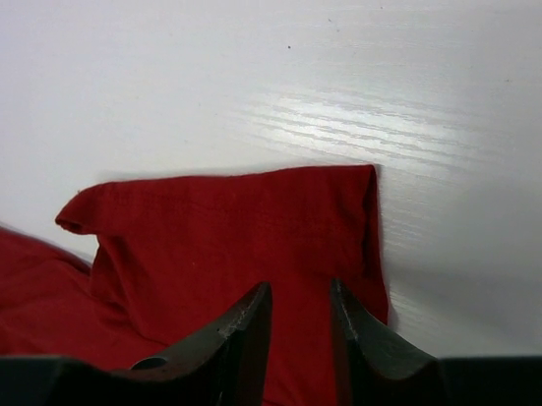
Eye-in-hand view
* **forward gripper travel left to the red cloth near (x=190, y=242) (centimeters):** 5
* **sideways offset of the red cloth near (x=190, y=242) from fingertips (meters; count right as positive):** -0.06
